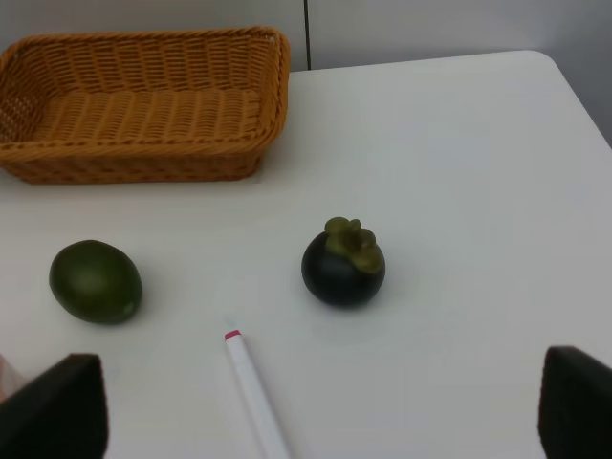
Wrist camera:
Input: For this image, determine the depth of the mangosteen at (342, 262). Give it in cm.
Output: 40.3 centimeters.
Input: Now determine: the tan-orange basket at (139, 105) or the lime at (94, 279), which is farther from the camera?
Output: The tan-orange basket.
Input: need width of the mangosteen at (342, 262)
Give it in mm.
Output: 58 millimeters.
